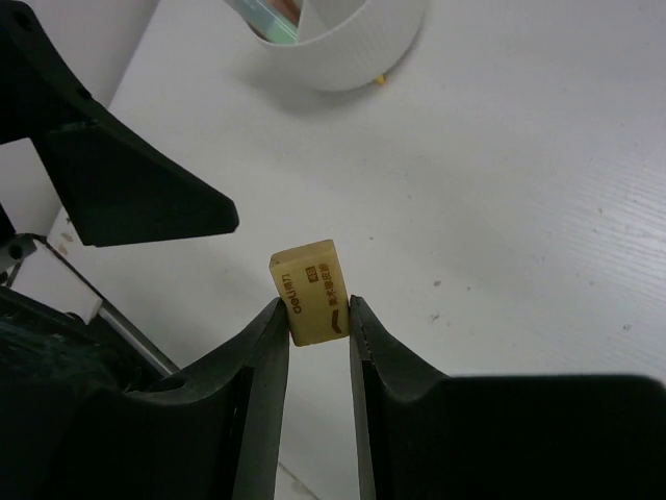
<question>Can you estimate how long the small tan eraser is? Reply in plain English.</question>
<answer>1.3 in, roughly.</answer>
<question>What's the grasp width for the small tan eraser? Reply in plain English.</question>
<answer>I'd put it at 0.8 in.</answer>
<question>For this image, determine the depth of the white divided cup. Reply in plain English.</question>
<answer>The camera is 12.4 in from the white divided cup.</answer>
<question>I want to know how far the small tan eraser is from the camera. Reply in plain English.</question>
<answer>The depth is 5.3 in.</answer>
